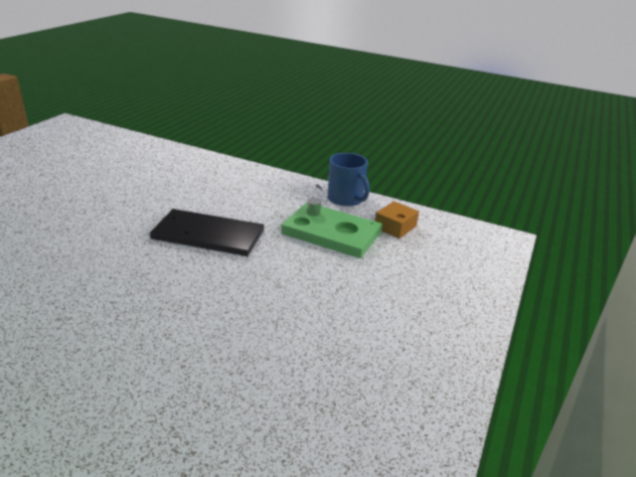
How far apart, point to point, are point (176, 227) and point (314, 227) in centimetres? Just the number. 25
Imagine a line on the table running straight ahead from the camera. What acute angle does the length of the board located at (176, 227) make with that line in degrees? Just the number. 79
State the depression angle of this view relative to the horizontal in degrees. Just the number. 32
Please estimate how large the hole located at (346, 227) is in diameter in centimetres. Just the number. 4
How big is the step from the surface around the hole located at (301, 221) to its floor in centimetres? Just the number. 1
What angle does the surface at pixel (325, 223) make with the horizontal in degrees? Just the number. 0
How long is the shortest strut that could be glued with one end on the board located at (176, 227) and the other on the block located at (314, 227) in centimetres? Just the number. 3
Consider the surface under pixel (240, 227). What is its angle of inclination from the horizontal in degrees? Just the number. 0
